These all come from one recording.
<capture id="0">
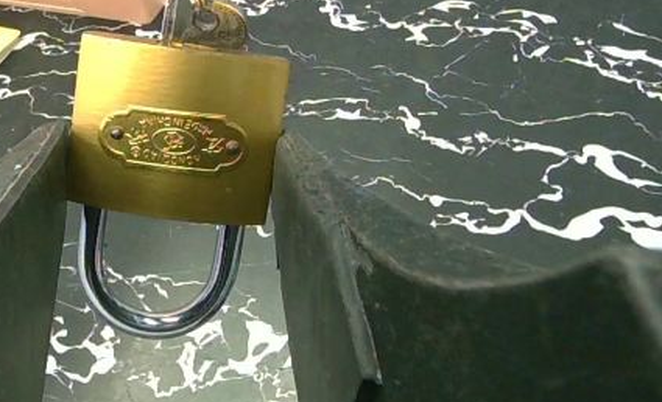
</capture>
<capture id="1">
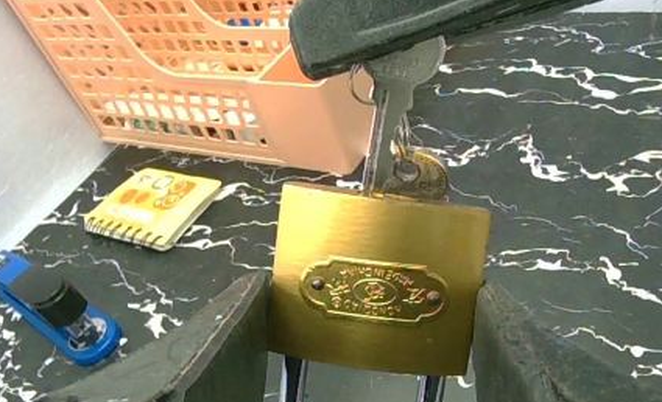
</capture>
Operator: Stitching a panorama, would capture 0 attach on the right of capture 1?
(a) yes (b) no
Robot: a
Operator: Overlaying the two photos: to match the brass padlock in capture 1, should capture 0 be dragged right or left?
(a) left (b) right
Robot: b
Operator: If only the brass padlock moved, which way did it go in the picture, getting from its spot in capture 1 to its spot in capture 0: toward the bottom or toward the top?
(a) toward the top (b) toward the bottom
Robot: a
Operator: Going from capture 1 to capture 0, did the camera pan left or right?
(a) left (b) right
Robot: b
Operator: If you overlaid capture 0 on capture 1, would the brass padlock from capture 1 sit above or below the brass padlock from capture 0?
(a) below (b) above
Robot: a
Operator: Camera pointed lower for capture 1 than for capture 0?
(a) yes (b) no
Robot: b
